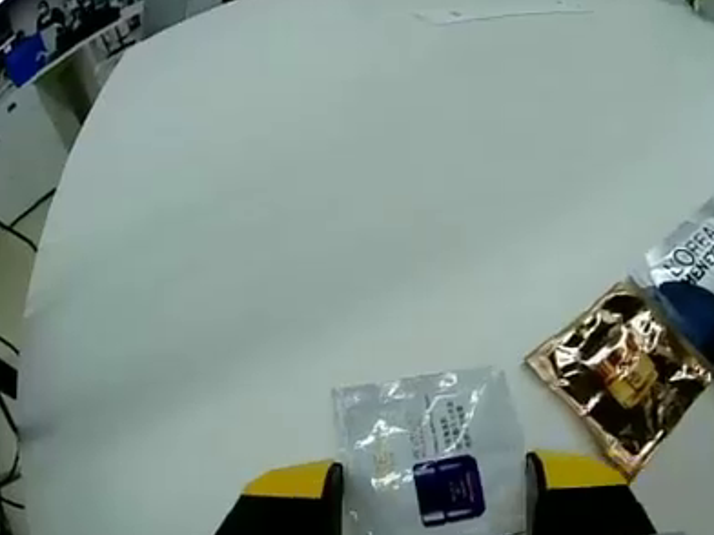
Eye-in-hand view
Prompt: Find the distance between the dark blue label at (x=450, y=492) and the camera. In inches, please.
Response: 4.3 inches

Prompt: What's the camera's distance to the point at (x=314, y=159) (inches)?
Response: 8.9 inches

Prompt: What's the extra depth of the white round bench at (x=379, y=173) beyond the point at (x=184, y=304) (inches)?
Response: 1.2 inches

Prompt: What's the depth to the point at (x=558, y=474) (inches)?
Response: 3.1 inches

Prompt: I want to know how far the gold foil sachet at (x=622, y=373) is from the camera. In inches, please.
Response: 4.6 inches

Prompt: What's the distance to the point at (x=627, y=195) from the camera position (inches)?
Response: 6.7 inches

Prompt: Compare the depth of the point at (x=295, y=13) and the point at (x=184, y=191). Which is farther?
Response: the point at (x=295, y=13)

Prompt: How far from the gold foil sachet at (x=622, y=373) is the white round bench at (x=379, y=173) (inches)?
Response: 6.1 inches

